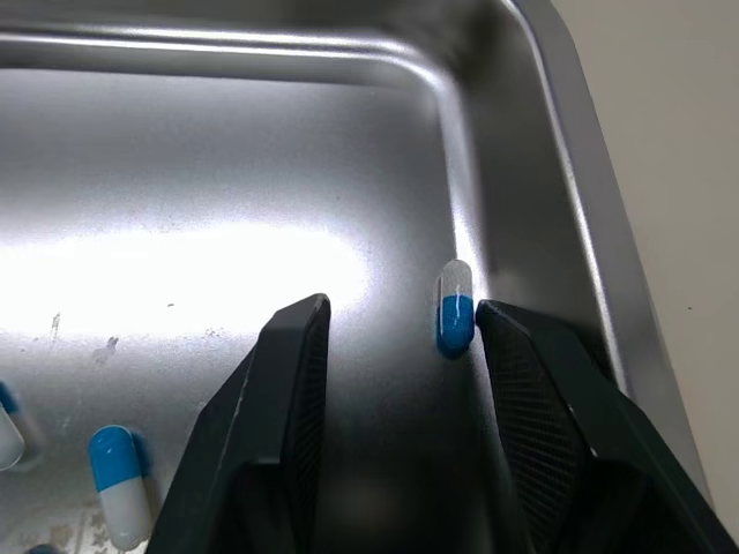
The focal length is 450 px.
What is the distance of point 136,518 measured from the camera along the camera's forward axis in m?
0.088

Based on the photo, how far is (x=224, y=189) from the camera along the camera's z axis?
0.381 ft

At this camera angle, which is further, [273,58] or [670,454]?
[273,58]

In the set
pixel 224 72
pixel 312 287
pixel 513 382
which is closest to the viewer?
pixel 513 382

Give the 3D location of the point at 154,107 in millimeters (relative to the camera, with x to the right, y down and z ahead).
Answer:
(-59, -48, 123)

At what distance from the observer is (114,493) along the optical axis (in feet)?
0.293

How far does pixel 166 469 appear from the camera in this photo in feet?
0.301

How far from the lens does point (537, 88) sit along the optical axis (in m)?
0.109

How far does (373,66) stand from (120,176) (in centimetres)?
7.8

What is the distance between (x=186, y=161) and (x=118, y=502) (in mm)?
81

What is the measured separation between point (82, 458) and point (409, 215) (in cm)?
9.2

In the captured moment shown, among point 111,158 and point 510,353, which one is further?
point 111,158

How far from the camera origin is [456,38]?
127 mm

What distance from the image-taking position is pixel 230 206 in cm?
11.5

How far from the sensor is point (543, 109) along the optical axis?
0.107 meters

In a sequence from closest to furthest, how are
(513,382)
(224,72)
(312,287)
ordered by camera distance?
(513,382)
(312,287)
(224,72)

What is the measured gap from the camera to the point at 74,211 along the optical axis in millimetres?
110

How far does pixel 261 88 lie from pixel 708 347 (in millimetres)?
139

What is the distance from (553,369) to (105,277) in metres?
0.099

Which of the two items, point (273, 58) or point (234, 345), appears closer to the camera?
point (234, 345)

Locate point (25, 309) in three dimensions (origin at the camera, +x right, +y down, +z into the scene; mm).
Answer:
(-77, 7, 100)

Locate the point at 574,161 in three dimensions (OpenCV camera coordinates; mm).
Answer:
(47, -27, 101)

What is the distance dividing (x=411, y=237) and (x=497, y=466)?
0.190 feet
